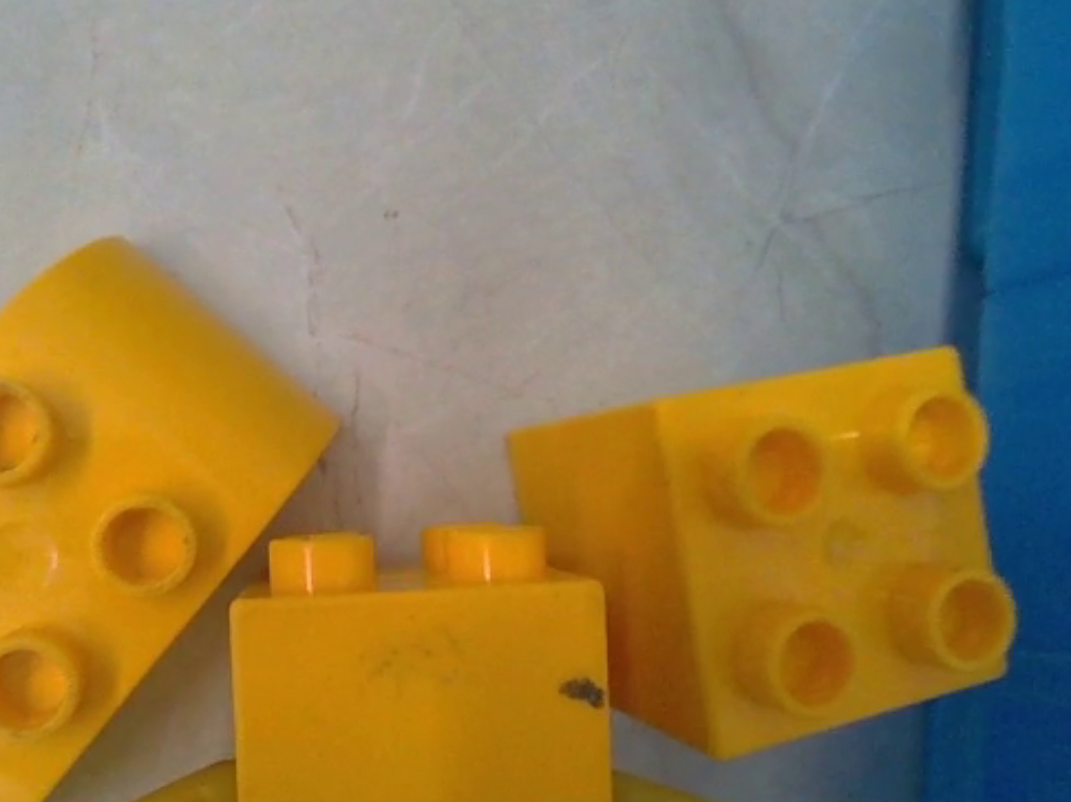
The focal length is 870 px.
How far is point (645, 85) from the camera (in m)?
0.11
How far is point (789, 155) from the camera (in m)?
0.12
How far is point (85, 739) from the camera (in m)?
0.08
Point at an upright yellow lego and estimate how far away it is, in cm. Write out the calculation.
Location: (422, 716)
Edges: (239, 788), (609, 771)
Size in the image = √((609 − 239)² + (788 − 771)²) = 370 px
Physical size ≈ 3.0 cm
Depth = focal length × physical size ÷ size in the image = 870 × 3.0 ÷ 370 = 7.1 cm
